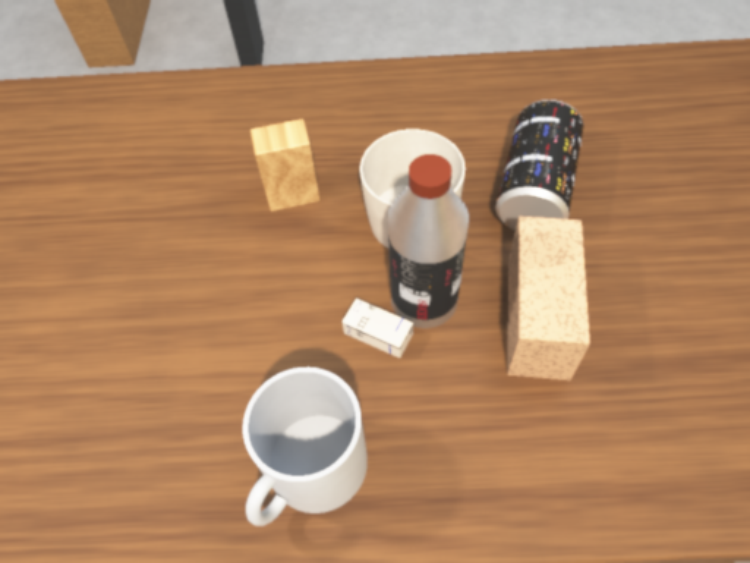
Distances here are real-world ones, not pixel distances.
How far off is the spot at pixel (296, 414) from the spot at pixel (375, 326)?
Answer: 10 cm.
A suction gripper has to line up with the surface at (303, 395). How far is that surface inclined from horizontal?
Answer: 90 deg.
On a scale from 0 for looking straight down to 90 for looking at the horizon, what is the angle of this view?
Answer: 32 deg.
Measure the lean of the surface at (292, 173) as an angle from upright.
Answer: 0 deg.
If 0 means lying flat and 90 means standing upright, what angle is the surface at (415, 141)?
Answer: 89 deg.
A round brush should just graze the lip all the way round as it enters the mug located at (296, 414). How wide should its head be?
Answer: 7 cm.
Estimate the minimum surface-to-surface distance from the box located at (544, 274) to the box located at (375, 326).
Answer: 8 cm.
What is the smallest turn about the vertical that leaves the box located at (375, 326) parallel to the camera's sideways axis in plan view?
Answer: 27 deg.
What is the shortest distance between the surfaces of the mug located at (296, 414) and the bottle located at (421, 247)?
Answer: 10 cm.
